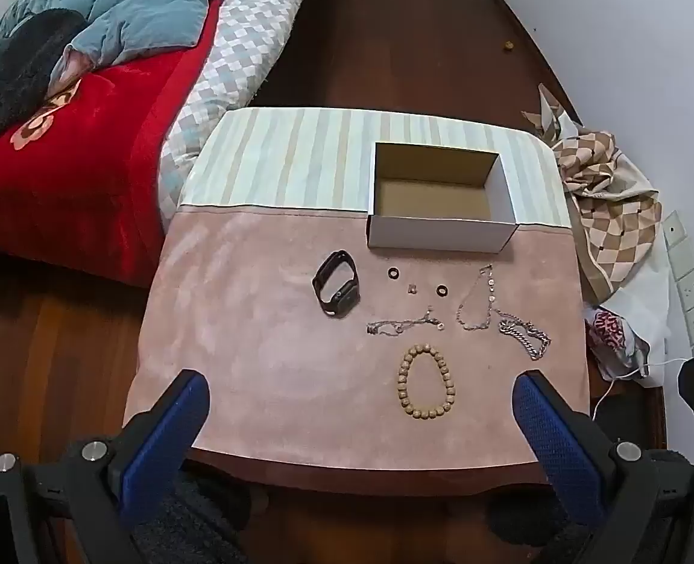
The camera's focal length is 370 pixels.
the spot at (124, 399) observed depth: 79.2 centimeters.
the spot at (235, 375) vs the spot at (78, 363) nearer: The spot at (235, 375).
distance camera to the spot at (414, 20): 156.4 centimeters.
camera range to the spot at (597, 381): 78.4 centimeters.
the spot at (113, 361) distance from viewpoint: 83.2 centimeters.
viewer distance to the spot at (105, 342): 85.3 centimeters.
